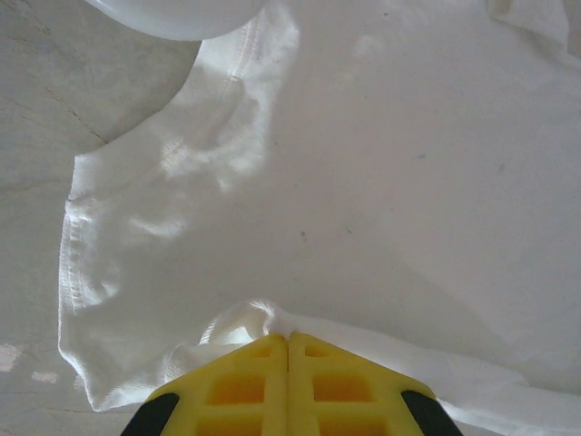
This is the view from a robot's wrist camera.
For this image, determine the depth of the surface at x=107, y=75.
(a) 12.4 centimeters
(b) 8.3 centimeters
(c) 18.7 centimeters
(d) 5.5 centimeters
(c) 18.7 centimeters
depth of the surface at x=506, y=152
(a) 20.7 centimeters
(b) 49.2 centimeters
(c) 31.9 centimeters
(c) 31.9 centimeters
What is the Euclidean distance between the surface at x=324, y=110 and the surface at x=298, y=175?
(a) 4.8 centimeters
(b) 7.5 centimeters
(a) 4.8 centimeters
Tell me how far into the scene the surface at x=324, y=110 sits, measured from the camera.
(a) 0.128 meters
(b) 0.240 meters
(b) 0.240 meters
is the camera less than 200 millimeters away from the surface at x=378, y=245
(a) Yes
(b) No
(b) No
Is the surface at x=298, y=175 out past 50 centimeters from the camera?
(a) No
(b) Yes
(a) No
